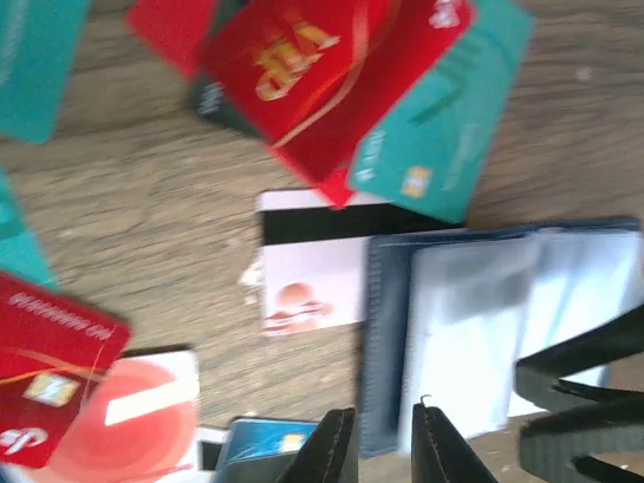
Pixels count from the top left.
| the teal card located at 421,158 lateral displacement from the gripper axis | Right: 14 mm |
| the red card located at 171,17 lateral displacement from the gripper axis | Left: 60 mm |
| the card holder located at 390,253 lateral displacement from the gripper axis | Right: 2 mm |
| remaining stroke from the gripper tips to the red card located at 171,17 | 74 mm |
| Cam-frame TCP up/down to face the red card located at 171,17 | Up |
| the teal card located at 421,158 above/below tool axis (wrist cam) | Up: 35 mm |
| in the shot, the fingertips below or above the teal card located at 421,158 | Below |
